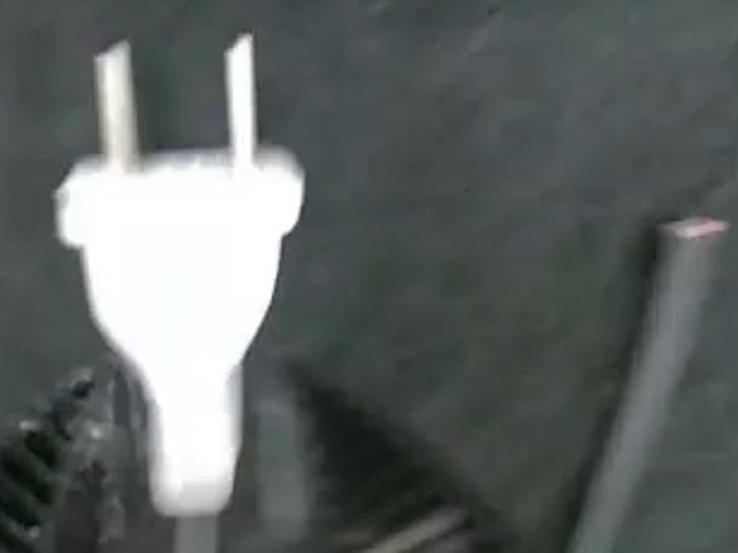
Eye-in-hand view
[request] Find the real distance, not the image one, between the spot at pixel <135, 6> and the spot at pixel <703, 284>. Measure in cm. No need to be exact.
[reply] 8
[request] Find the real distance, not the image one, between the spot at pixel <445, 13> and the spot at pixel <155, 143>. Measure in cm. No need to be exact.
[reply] 4
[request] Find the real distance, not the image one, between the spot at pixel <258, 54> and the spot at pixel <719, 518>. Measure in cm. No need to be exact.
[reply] 10
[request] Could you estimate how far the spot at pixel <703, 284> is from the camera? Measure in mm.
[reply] 149
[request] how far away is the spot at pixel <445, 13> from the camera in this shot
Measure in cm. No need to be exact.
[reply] 13
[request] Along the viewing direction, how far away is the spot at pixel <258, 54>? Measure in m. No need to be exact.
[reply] 0.13
